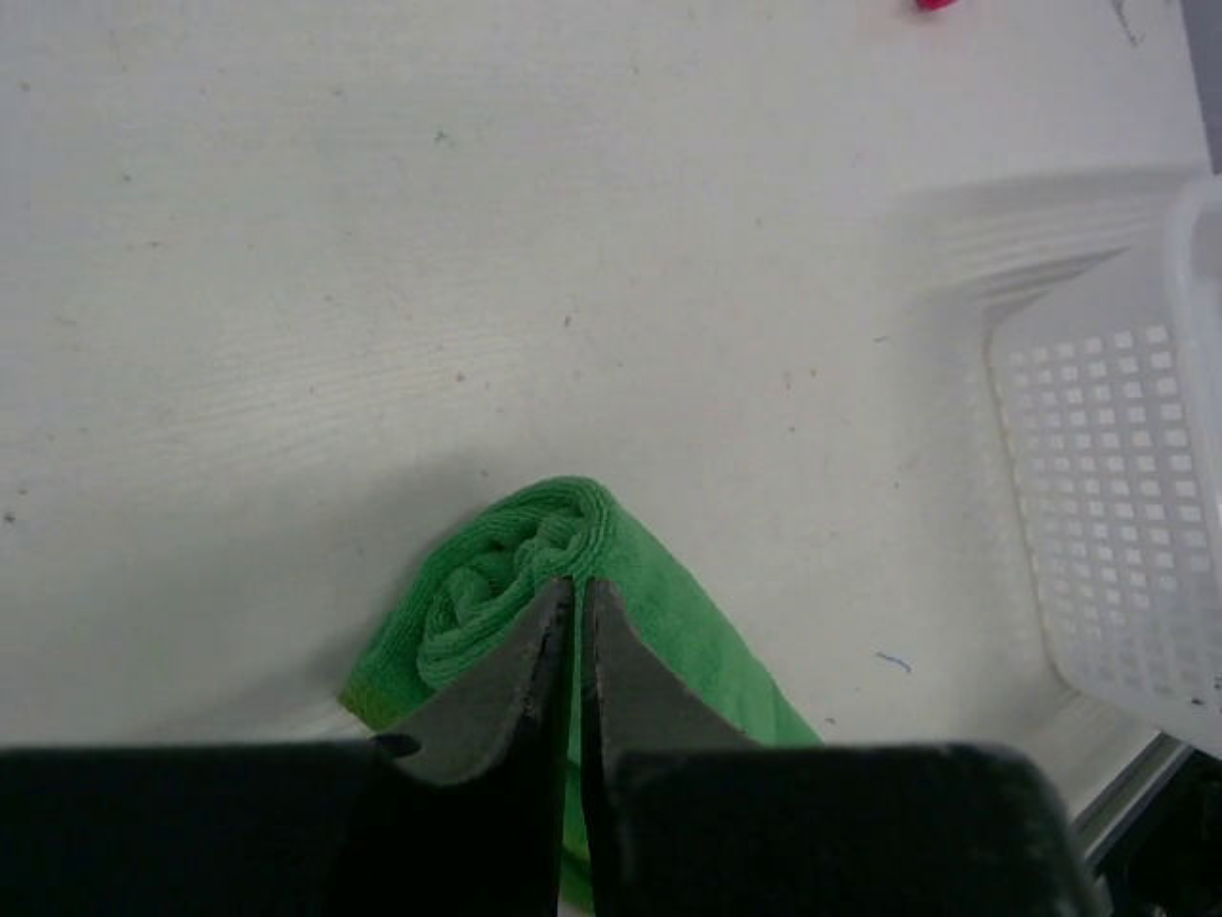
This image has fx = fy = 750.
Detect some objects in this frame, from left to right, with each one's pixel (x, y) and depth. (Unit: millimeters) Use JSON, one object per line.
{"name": "green towel", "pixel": [472, 589], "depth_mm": 191}
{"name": "white plastic basket", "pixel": [1108, 384], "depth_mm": 312}

